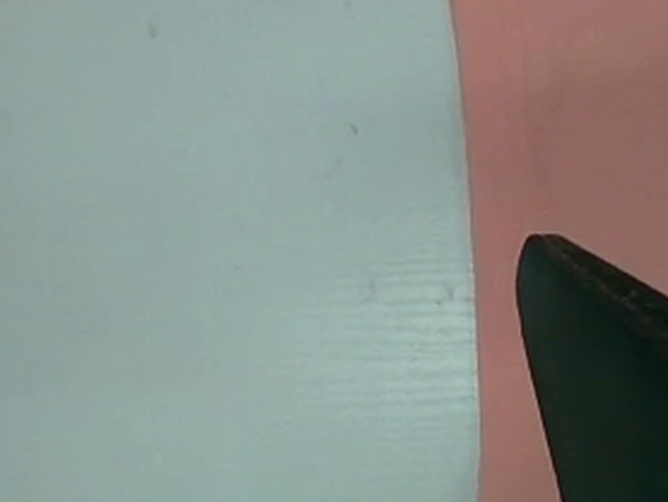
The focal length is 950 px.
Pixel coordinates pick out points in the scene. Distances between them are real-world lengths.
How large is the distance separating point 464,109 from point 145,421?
178mm

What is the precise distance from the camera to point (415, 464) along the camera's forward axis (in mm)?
348

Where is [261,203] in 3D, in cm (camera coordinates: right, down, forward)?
(-3.0, -2.0, 38.6)

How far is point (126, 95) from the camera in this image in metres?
0.419

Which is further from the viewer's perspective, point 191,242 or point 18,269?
point 18,269

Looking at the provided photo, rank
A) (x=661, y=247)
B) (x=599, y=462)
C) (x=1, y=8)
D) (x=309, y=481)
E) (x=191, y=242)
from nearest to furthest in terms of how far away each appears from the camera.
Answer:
(x=599, y=462), (x=661, y=247), (x=309, y=481), (x=191, y=242), (x=1, y=8)

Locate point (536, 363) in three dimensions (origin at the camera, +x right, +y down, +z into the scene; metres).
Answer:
(0.030, 0.016, 0.145)

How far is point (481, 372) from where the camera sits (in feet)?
1.130

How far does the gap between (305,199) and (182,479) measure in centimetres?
12.0

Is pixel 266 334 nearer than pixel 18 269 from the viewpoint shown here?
Yes

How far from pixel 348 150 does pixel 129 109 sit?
4.28 inches

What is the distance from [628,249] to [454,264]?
6.1cm

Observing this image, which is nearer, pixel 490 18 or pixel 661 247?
pixel 661 247

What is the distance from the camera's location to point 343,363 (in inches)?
14.28

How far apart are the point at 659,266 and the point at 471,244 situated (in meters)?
0.065

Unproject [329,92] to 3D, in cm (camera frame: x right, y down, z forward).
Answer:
(-0.2, -6.5, 38.3)

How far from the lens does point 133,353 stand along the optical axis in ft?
1.299

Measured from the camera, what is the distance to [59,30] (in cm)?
43.9

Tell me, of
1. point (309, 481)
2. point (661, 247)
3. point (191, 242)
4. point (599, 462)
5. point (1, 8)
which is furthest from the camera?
point (1, 8)

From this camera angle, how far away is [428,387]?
1.149 ft

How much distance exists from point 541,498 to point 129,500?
0.532ft

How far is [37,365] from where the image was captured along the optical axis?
412 millimetres

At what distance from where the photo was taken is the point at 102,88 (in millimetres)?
424
